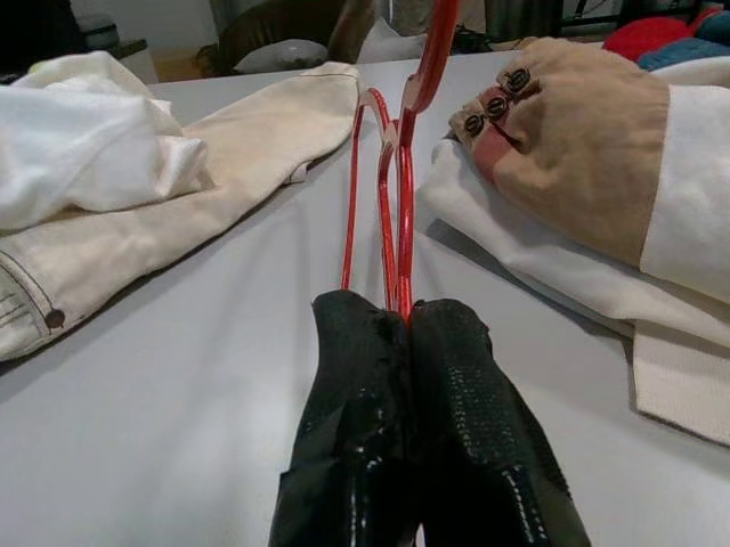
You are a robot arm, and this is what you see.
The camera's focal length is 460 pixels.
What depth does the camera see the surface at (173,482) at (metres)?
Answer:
0.160 metres.
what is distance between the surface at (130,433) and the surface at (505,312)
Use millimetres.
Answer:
168 millimetres.
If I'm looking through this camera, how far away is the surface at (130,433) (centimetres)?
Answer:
17.8 centimetres.
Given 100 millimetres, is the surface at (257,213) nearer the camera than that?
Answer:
No.
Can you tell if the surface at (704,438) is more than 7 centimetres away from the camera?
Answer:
Yes.
